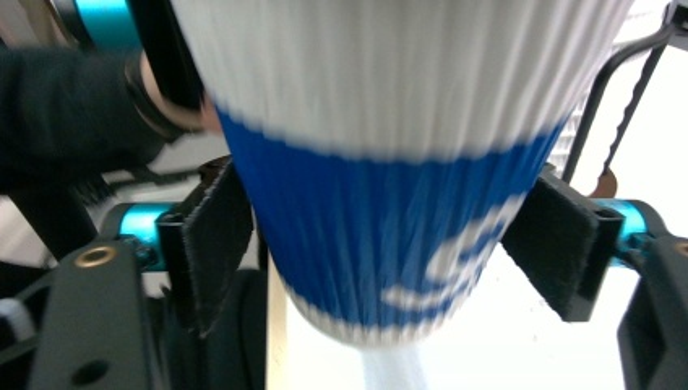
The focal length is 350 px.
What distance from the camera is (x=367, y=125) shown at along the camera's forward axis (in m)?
0.051

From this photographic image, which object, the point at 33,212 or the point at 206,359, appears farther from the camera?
the point at 33,212

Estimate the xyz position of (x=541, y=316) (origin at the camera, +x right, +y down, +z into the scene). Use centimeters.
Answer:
(11.9, 7.3, 21.1)

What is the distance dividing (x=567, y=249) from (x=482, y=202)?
0.032 meters

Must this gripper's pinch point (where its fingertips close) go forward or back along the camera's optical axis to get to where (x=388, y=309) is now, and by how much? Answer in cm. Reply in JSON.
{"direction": "back", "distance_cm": 3.1}

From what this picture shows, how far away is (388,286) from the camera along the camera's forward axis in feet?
0.248

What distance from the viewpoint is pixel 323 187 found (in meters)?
0.066

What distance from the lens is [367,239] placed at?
2.66 inches

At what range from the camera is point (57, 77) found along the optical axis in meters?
0.256

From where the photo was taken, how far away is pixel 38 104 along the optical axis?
0.261 m

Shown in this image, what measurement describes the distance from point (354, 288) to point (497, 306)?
177 millimetres

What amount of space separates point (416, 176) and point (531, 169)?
2.3cm

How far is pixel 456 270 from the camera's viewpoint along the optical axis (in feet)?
0.250

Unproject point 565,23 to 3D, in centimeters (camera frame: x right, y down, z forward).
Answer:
(2.8, -2.1, 4.4)

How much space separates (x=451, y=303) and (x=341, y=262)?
3.3 centimetres

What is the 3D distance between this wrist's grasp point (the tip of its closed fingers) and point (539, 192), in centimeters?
4.7

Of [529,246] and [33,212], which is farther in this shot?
[33,212]

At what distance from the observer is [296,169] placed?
0.065 meters

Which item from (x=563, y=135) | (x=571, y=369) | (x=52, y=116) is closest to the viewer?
(x=571, y=369)

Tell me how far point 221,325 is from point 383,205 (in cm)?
30.3

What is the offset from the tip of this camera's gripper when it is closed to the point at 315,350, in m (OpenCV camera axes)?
(-0.026, 0.088, 0.101)

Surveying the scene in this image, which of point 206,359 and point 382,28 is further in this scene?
point 206,359

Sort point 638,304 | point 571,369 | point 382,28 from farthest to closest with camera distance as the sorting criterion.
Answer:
point 571,369 > point 638,304 > point 382,28

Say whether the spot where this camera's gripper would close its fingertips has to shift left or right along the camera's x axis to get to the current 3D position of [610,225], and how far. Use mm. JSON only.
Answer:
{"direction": "right", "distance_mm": 47}

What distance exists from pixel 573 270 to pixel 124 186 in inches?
72.06

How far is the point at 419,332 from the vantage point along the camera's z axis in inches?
3.61

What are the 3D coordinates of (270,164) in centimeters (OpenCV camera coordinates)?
(-1.4, -0.6, 6.7)
